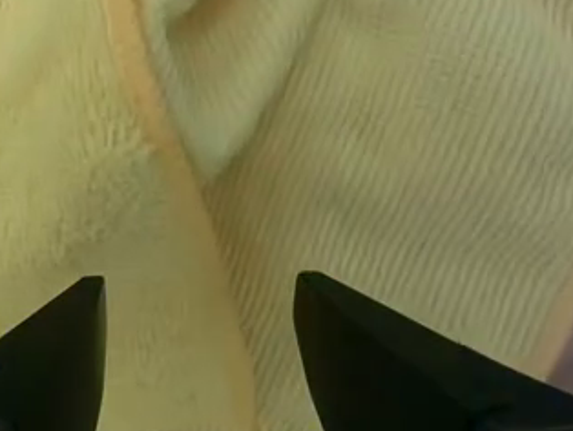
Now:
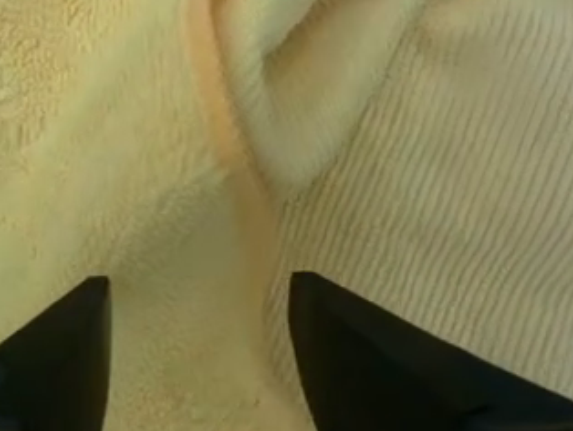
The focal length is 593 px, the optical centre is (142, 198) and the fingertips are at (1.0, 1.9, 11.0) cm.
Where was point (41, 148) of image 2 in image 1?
out of view
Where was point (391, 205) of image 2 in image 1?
[313, 174]
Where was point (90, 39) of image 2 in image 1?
out of view
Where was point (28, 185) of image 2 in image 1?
out of view
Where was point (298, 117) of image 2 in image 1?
[219, 86]
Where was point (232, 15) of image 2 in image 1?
out of view
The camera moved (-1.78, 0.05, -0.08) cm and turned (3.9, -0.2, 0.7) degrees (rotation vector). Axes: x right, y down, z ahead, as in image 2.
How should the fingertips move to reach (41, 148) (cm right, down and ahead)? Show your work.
In image 1: out of view, so can't triangulate
Estimated depth ~ 13.9 cm
Right of the camera = (x - centre x) * depth / focal length = (41 - 142) * 13.9 / 593 = -2.4 cm
Down from the camera = (y - centre y) * depth / focal length = (148 - 198) * 13.9 / 593 = -1.2 cm
Offset = (right, down, depth) - fingertips = (-2.4, -1.2, 13.9) - (1.0, 1.9, 11.0) = (-3.4, -3.1, 2.9) cm
Would closing now pinch that exact spot? no
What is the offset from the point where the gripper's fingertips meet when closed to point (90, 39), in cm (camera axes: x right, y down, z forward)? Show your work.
In image 1: out of view, so can't triangulate
Estimated depth ~ 13.5 cm
Right of the camera = (x - centre x) * depth / focal length = (90 - 142) * 13.5 / 593 = -1.2 cm
Down from the camera = (y - centre y) * depth / focal length = (39 - 198) * 13.5 / 593 = -3.6 cm
Offset = (right, down, depth) - fingertips = (-1.2, -3.6, 13.5) - (1.0, 1.9, 11.0) = (-2.2, -5.5, 2.5) cm
Would closing now pinch that exact spot? no
